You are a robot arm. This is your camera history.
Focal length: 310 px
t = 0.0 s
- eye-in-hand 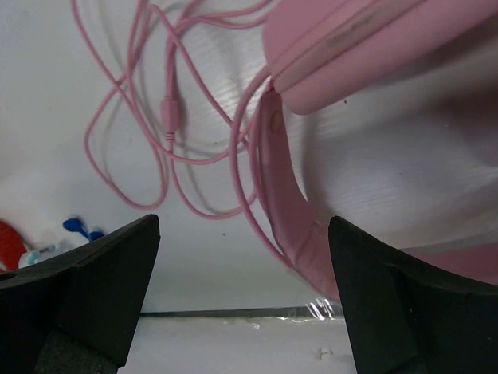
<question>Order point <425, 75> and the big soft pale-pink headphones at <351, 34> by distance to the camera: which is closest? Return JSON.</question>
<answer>{"estimate": "big soft pale-pink headphones at <351, 34>"}</answer>
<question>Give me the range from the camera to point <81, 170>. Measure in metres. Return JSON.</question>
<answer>{"estimate_m": 0.337}</answer>
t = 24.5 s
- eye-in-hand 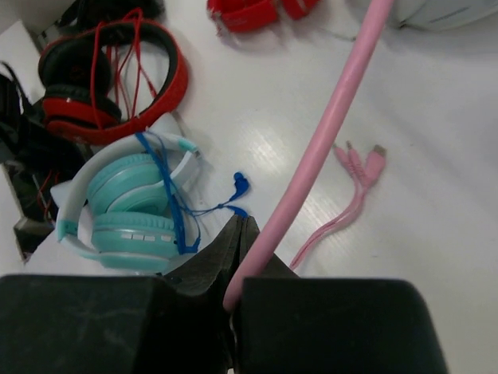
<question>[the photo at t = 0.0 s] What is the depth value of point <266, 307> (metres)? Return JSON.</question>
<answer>{"estimate_m": 0.290}</answer>
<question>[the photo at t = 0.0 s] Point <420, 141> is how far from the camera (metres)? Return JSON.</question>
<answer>{"estimate_m": 0.184}</answer>
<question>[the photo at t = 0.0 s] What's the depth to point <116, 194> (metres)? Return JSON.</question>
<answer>{"estimate_m": 0.325}</answer>
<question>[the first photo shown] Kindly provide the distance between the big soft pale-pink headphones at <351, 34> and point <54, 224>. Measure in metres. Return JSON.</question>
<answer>{"estimate_m": 0.426}</answer>
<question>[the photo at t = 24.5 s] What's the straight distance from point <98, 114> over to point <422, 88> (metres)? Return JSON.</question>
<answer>{"estimate_m": 0.361}</answer>
